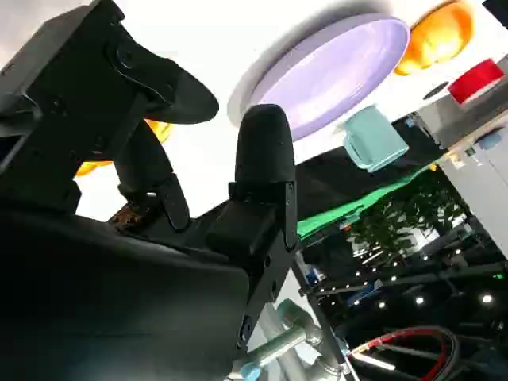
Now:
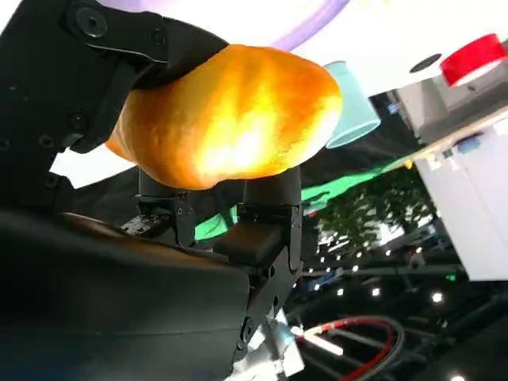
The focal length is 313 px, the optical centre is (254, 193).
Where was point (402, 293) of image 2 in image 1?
[448, 298]
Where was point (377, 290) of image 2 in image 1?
[420, 298]
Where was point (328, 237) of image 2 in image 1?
[360, 250]
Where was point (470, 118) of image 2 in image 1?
[486, 116]
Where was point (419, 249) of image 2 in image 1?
[458, 250]
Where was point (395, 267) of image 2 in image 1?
[436, 272]
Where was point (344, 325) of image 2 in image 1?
[391, 338]
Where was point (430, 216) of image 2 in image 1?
[464, 214]
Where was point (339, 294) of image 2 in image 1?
[381, 307]
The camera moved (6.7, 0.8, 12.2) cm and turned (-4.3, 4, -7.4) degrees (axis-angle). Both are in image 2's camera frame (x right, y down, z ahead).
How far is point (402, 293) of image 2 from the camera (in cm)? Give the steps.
Same point in image 1: (448, 298)
Lens distortion: small
With the camera's turn undone = (448, 298) rotated by (4.3, -4, 7.4) degrees = (402, 290)
Disparity in y = 290 - 293 = -3 px, too small to triangulate
Estimated depth ≈ 397.8 cm
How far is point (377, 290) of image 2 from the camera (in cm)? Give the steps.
Same point in image 1: (420, 298)
Lens distortion: small
With the camera's turn undone = (420, 298) rotated by (4.3, -4, 7.4) degrees = (377, 287)
Disparity in y = 287 - 290 = -3 px, too small to triangulate
Estimated depth ≈ 421.6 cm
